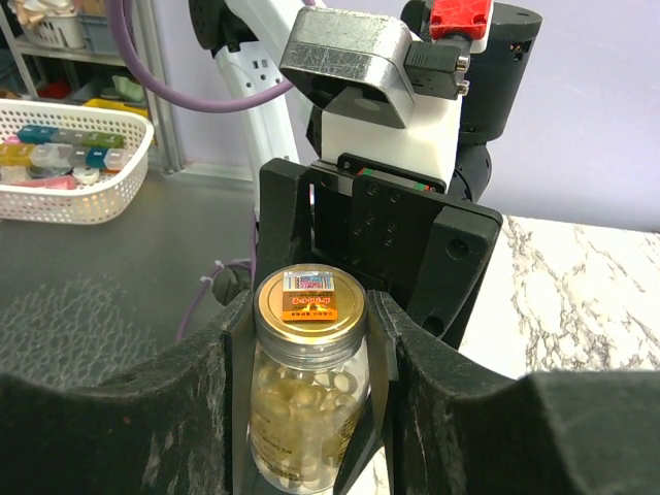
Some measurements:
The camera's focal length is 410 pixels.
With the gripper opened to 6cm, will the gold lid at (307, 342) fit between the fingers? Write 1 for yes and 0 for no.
1

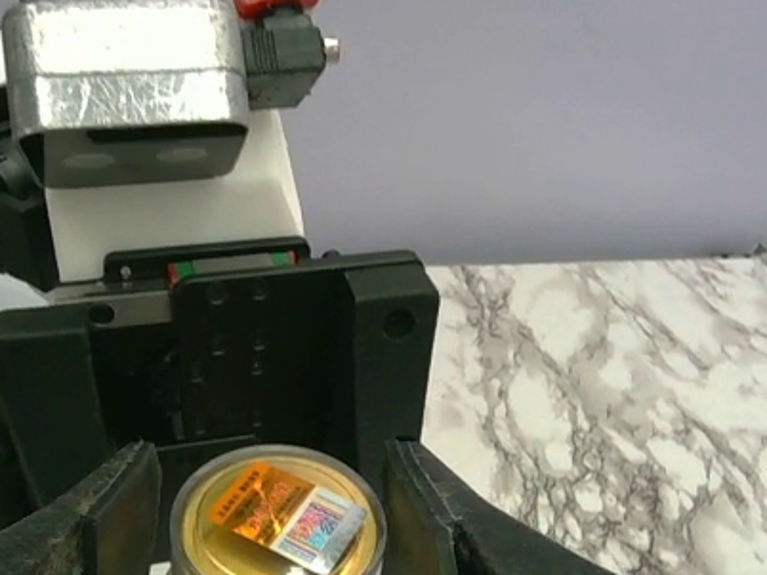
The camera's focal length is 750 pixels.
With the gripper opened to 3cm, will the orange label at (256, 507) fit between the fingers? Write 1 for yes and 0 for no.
1

